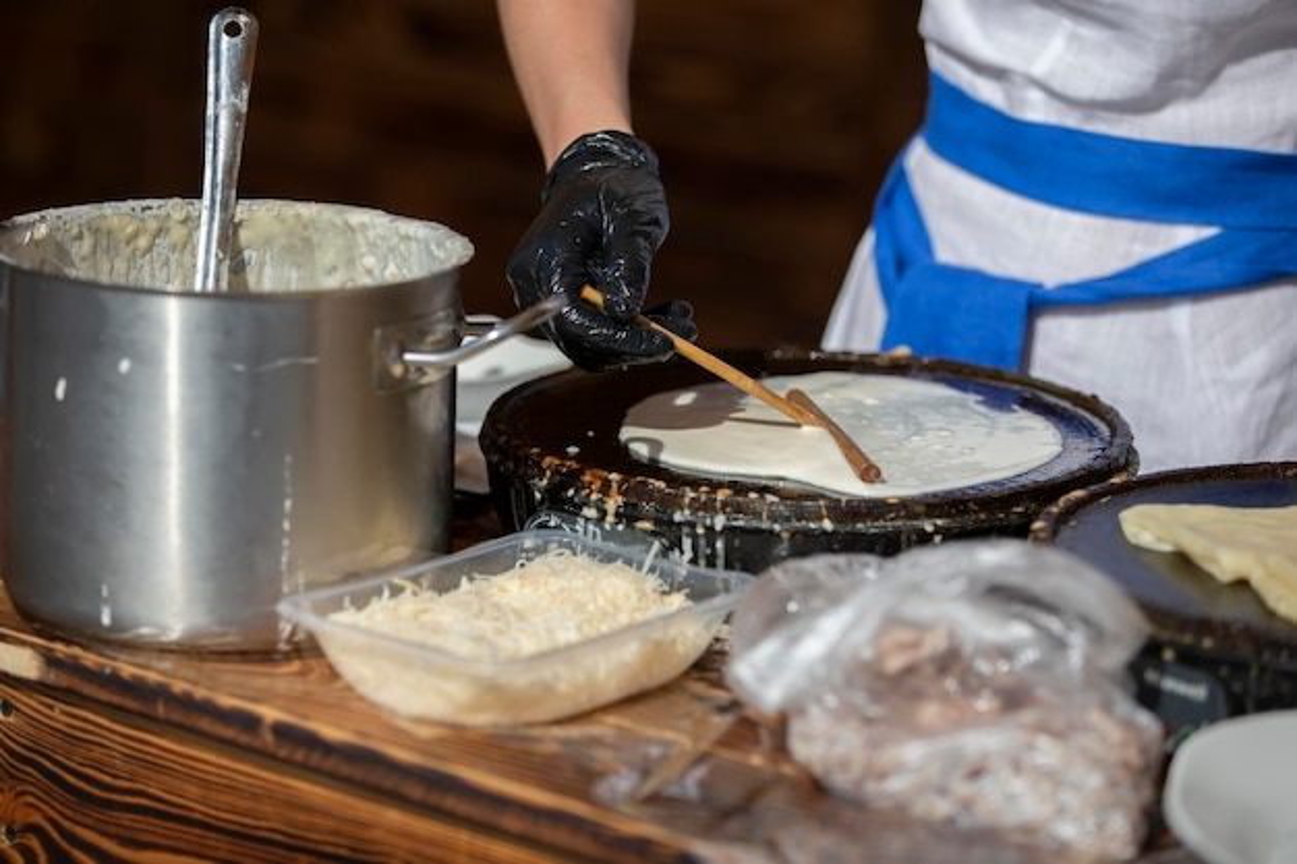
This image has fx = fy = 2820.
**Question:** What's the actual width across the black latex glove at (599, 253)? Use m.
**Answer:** 0.09 m

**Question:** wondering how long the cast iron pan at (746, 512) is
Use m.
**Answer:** 0.37 m

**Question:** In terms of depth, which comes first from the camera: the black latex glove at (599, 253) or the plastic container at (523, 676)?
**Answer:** the plastic container

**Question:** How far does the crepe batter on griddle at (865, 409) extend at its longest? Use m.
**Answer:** 0.27 m

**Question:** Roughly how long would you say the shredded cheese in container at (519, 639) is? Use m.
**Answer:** 0.21 m

